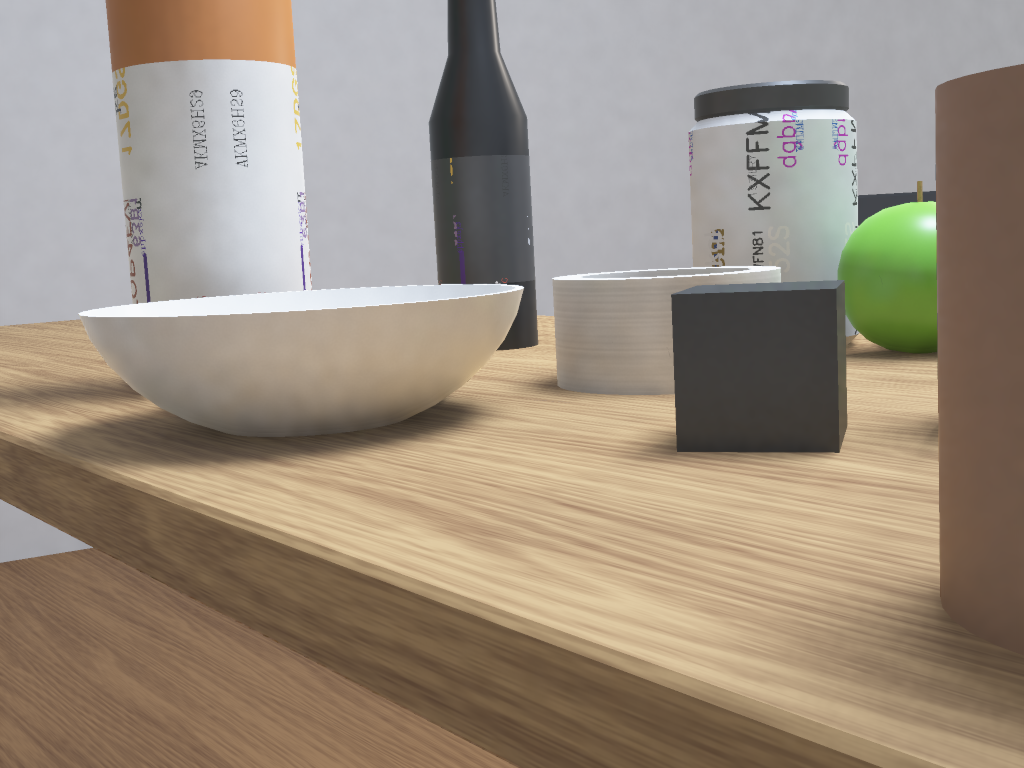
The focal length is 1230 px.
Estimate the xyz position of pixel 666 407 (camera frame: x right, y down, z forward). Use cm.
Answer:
(5.9, 0.9, 47.1)

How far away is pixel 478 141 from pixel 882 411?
35.6 cm

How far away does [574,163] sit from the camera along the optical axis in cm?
411.0

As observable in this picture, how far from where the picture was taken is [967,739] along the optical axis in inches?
6.39

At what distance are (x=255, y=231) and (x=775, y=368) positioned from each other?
0.981 feet

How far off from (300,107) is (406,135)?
348 millimetres

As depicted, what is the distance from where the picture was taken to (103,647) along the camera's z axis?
8.440ft

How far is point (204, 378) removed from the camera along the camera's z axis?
412 millimetres

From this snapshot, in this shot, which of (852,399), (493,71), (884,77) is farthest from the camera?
(884,77)

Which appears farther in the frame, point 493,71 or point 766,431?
point 493,71

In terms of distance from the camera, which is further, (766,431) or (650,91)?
(650,91)

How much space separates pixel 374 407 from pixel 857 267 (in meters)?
0.272

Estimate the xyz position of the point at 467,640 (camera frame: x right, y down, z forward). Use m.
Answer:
(-0.009, 0.049, 0.236)

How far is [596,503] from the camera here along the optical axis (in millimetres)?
313

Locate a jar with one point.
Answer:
(774,178)

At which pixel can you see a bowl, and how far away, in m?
(305, 354), 0.403 m

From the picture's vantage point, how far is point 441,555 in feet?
0.885

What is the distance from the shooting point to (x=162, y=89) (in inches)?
22.18

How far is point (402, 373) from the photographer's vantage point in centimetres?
42.3
